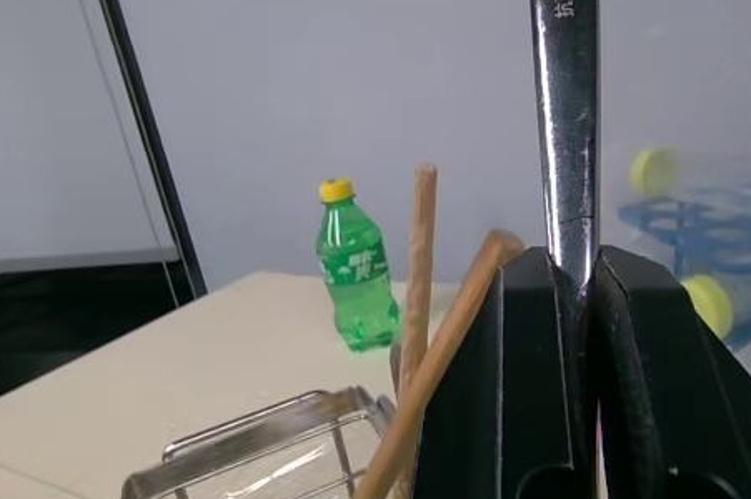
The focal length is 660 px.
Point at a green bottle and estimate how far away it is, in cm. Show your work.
Location: (350, 247)
Opposite edges: (334, 180), (373, 346)
Span in pixels = √((373 - 334)² + (346 - 180)²) = 171 px
True span ≈ 15.8 cm
Distance from the camera = focal length · true span / span in pixels = 660 · 15.8 / 171 = 61.0 cm
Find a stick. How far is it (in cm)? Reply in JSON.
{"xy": [393, 454], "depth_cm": 18.2}
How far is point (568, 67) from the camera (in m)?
0.098
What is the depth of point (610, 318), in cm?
7.6
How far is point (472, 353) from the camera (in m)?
0.071
